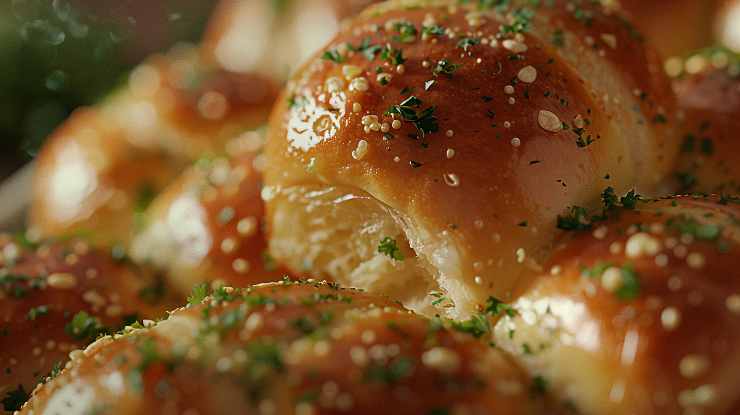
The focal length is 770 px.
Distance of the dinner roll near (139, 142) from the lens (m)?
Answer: 0.186 m from the camera.
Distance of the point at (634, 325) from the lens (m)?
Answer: 0.106 m from the camera.
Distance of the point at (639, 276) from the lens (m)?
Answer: 0.108 m from the camera.
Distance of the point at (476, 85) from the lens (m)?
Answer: 0.122 m from the camera.
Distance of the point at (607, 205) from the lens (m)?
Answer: 0.121 m from the camera.
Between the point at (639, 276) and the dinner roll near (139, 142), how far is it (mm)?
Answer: It comes to 124 mm.
